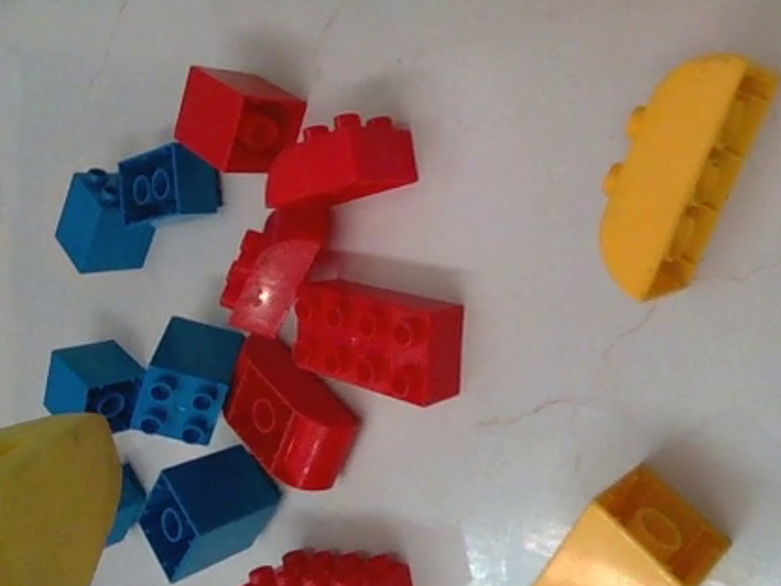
Prompt: left or right: which way should the yellow block lego near [639, 551] move to be centred horizontally in the shot?
Response: left

Prompt: fingertips past the yellow block lego near [639, 551] after moving the gripper 0.07 m forward?
Response: yes

